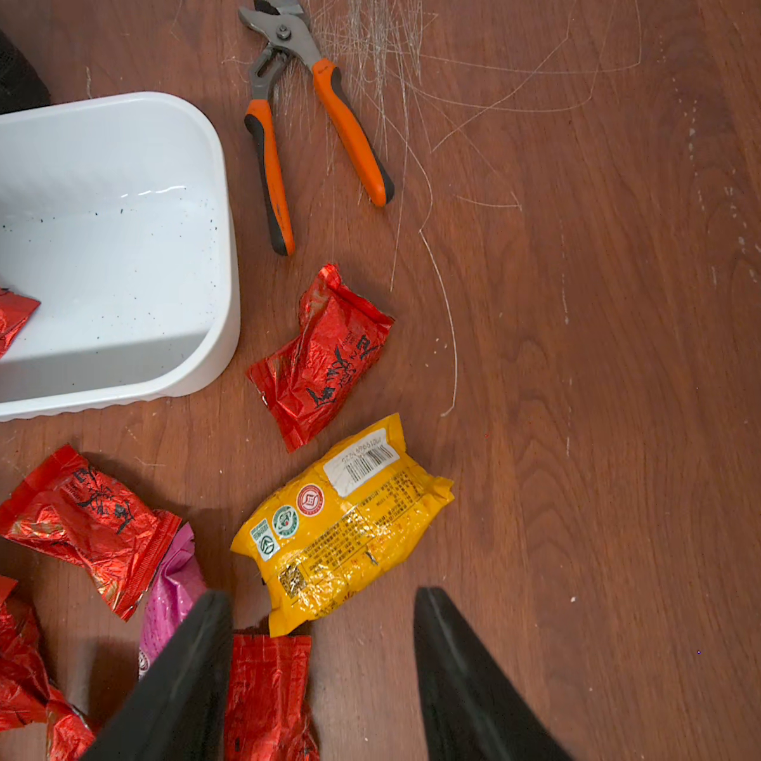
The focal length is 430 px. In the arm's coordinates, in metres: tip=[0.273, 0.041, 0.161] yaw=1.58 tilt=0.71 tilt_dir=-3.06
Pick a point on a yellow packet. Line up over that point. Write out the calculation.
Yellow packet: at (342, 520)
Going straight down, the gripper lands at: (344, 544)
Error right in the image ~ -0.001 m
Error up in the image ~ 0.011 m
Image right, in the arm's axes = (cos(yaw), sin(yaw)) = (cos(1.58), sin(1.58)) = (-0.009, 1.000)
Image up, in the arm's axes = (-sin(yaw), cos(yaw)) = (-1.000, -0.009)
Move = error right * image right + error up * image up = -0.001 * (-0.009, 1.000) + 0.011 * (-1.000, -0.009) = (-0.011, -0.001) m
Goal = tip + move = (0.273, 0.041) + (-0.011, -0.001) = (0.262, 0.040) m
Distance to move = sqrt((-0.011)**2 + (-0.001)**2) = 0.011 m
Lined up to begin with (within 0.02 m)? 0.011 < 0.02, so yes
